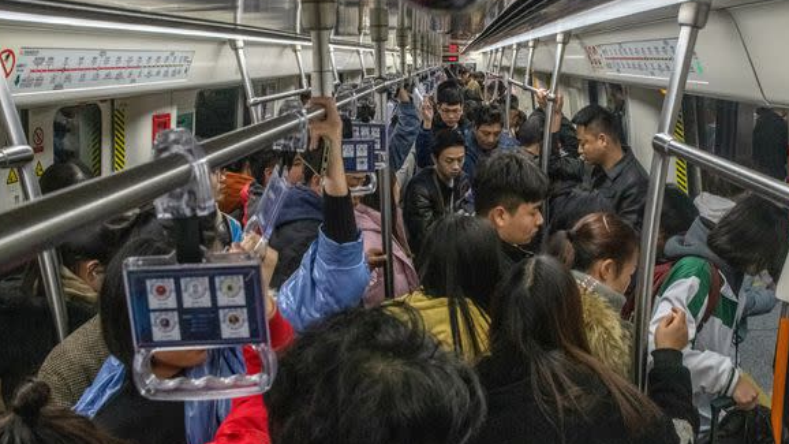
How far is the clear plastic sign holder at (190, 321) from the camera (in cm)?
102.1
